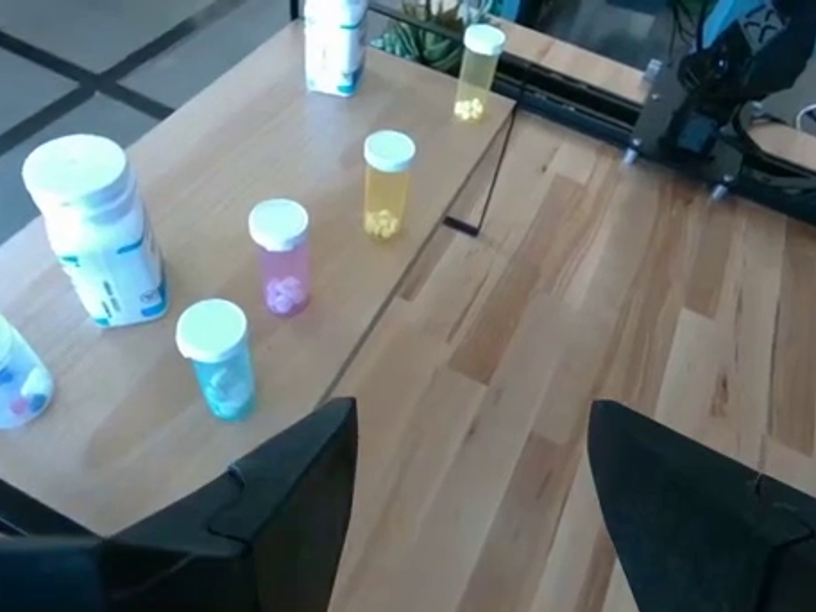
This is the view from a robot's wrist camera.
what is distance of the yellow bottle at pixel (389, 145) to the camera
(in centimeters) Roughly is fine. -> about 31 cm
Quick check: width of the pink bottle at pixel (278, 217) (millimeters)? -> about 22 mm
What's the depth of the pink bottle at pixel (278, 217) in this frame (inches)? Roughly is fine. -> about 11 in
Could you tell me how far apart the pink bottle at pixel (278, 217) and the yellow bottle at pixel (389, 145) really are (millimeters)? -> about 78 mm
